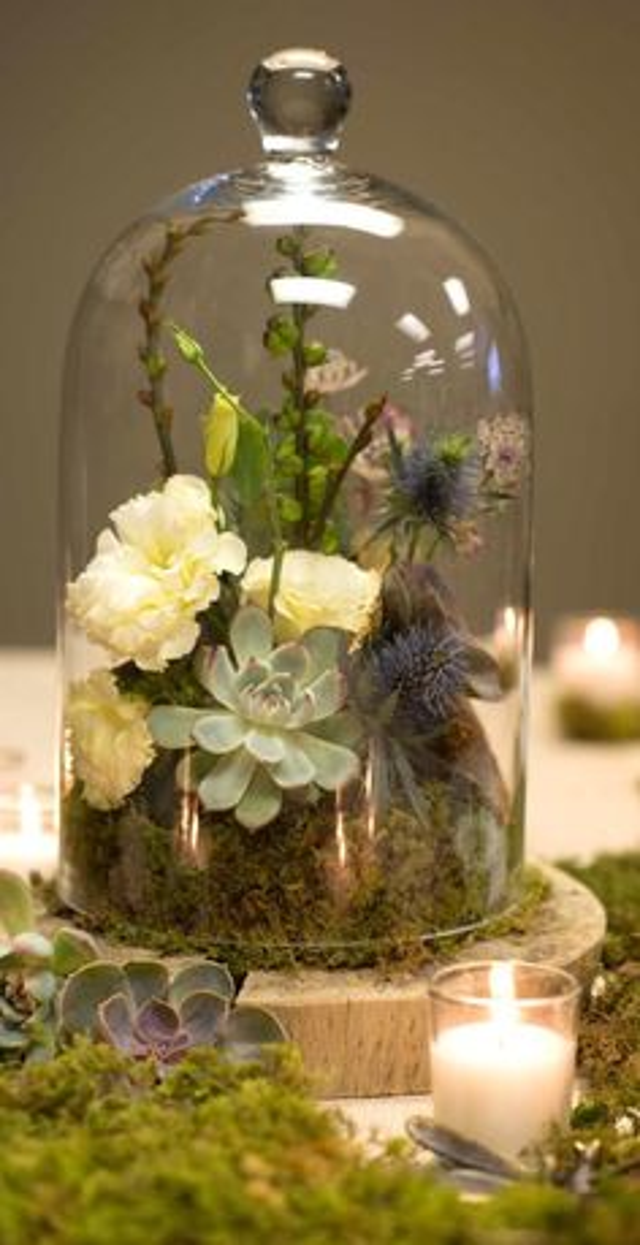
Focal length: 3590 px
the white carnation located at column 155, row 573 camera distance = 1.43 metres
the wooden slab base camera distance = 1.39 metres
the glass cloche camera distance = 1.43 metres
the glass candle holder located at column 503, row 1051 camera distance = 1.29 metres
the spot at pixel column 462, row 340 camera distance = 1.51 metres
